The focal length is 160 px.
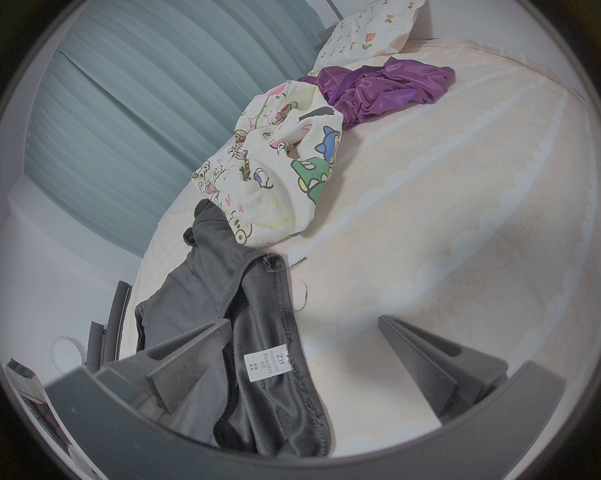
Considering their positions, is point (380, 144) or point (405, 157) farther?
point (380, 144)

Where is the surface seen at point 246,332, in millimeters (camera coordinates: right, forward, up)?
(-49, 131, -83)

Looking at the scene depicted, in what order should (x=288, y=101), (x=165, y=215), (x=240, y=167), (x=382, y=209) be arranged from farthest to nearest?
(x=165, y=215), (x=288, y=101), (x=240, y=167), (x=382, y=209)

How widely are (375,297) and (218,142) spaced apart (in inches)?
61.46

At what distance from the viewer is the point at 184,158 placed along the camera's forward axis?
1158 millimetres

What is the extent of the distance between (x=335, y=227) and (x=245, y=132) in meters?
0.249

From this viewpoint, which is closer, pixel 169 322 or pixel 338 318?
pixel 338 318

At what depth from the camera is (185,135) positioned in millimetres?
1027

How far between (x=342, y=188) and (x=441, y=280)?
0.386 ft

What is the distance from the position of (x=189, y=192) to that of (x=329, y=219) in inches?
33.77

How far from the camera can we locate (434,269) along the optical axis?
0.269 feet

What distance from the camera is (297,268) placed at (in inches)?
5.54

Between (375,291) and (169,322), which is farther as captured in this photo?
(169,322)

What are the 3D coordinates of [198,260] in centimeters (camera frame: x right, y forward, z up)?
(-17.1, 24.7, -3.5)

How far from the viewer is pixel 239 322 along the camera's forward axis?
136 millimetres

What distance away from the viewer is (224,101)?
3.071ft

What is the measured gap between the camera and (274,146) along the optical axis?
0.144 m

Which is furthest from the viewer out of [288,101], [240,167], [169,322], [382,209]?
[169,322]

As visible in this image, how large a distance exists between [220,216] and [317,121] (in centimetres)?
20.6

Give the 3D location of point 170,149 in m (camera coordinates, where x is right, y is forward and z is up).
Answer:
(-1.125, 1.054, 0.789)

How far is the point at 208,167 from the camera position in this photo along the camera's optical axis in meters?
0.253

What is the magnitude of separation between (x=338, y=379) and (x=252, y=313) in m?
0.092

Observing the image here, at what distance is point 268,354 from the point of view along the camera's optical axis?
10.8 centimetres
